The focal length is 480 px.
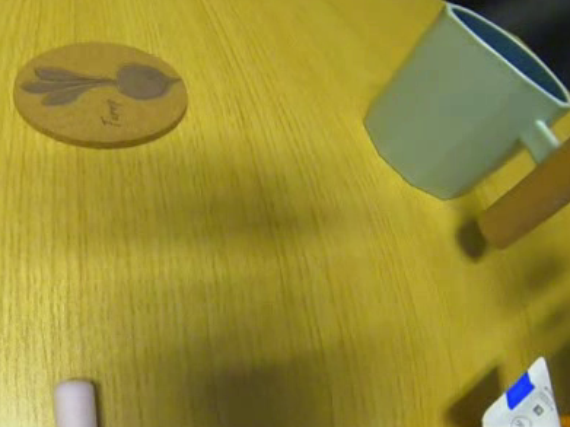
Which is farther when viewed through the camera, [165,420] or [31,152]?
[31,152]

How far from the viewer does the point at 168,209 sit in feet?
0.617

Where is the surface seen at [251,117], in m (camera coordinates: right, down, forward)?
(-0.014, -0.058, 0.246)

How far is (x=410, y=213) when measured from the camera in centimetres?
25.0

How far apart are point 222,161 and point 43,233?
0.092m

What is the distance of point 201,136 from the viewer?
0.223m

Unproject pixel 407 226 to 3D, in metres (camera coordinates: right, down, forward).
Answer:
(0.066, 0.004, 0.243)

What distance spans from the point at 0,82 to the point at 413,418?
269 mm

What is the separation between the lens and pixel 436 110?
8.49 inches

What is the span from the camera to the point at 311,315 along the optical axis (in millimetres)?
185

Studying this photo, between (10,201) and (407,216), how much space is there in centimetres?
19.3

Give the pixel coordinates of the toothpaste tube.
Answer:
[524, 414]

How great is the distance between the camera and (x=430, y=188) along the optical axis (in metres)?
0.255

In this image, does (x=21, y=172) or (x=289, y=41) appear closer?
(x=21, y=172)

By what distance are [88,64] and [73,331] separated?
0.163 m

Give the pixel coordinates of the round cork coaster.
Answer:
(99, 93)

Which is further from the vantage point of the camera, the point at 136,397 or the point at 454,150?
the point at 454,150

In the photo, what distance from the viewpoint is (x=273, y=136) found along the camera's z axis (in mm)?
242

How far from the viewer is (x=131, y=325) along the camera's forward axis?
151 millimetres
